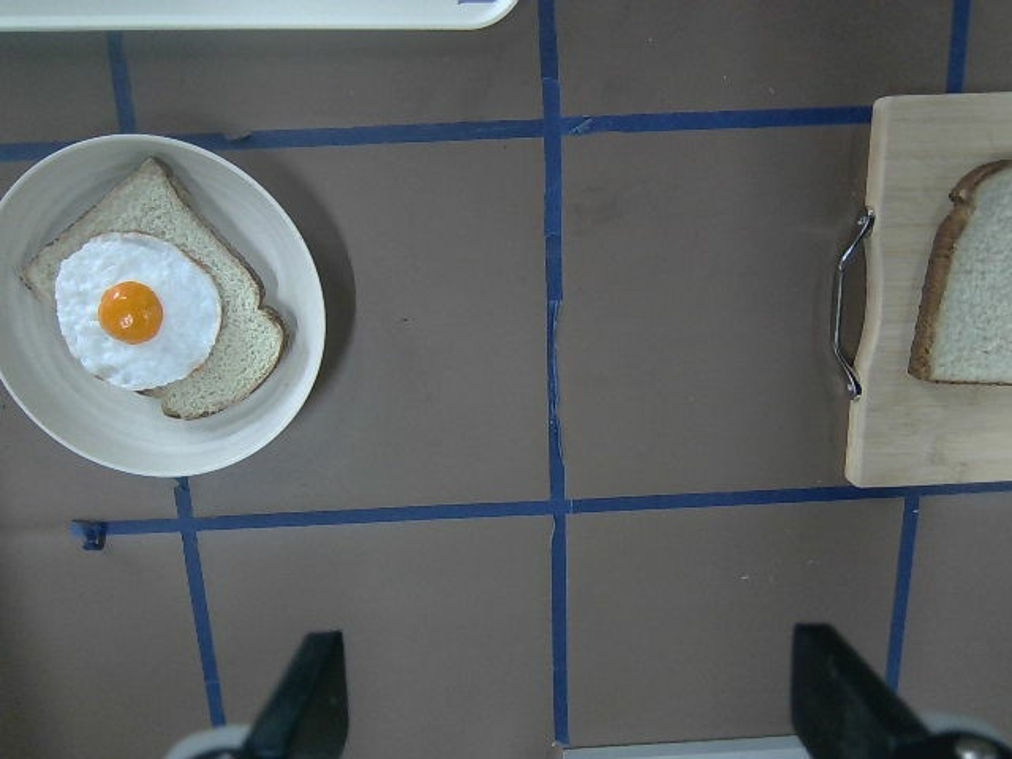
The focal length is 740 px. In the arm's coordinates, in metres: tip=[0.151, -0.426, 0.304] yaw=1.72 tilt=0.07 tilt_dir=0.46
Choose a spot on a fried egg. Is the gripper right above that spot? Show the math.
Fried egg: pixel (138, 309)
Going straight down, the gripper lands at: (517, 382)
Error right in the image: about -0.215 m
Error up in the image: about 0.056 m
Image right, in the arm's axes = (cos(yaw), sin(yaw)) = (cos(1.72), sin(1.72)) = (-0.149, 0.989)
Image up, in the arm's axes = (-sin(yaw), cos(yaw)) = (-0.989, -0.149)
Move = error right * image right + error up * image up = -0.215 * (-0.149, 0.989) + 0.056 * (-0.989, -0.149) = (-0.023, -0.221) m
Goal = tip + move = (0.151, -0.426) + (-0.023, -0.221) = (0.128, -0.647) m
Distance to move = sqrt((-0.023)^2 + (-0.221)^2) = 0.222 m
Lined up (within 0.02 m)? 0.222 >= 0.02, so no
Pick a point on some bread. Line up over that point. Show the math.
Bread: pixel (960, 347)
Going straight down, the gripper lands at: (517, 382)
Error right in the image: about 0.265 m
Error up in the image: about 0.019 m
Image right, in the arm's axes = (cos(yaw), sin(yaw)) = (cos(1.72), sin(1.72)) = (-0.149, 0.989)
Image up, in the arm's axes = (-sin(yaw), cos(yaw)) = (-0.989, -0.149)
Move = error right * image right + error up * image up = 0.265 * (-0.149, 0.989) + 0.019 * (-0.989, -0.149) = (-0.058, 0.259) m
Goal = tip + move = (0.151, -0.426) + (-0.058, 0.259) = (0.093, -0.167) m
Distance to move = sqrt((-0.058)^2 + 0.259^2) = 0.265 m
Already lined up (within 0.02 m)? 0.265 >= 0.02, so no
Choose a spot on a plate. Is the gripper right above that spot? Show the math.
Plate: pixel (117, 427)
Going straight down, the gripper lands at: (517, 382)
Error right in the image: about -0.247 m
Error up in the image: about -0.018 m
Image right, in the arm's axes = (cos(yaw), sin(yaw)) = (cos(1.72), sin(1.72)) = (-0.149, 0.989)
Image up, in the arm's axes = (-sin(yaw), cos(yaw)) = (-0.989, -0.149)
Move = error right * image right + error up * image up = -0.247 * (-0.149, 0.989) + (-0.018) * (-0.989, -0.149) = (0.055, -0.242) m
Goal = tip + move = (0.151, -0.426) + (0.055, -0.242) = (0.206, -0.668) m
Distance to move = sqrt(0.055^2 + (-0.242)^2) = 0.248 m
Lined up (within 0.02 m)? 0.248 >= 0.02, so no
